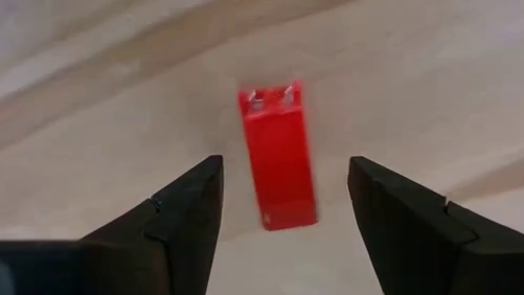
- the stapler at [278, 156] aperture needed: 17 mm
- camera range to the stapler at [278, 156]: 95 mm
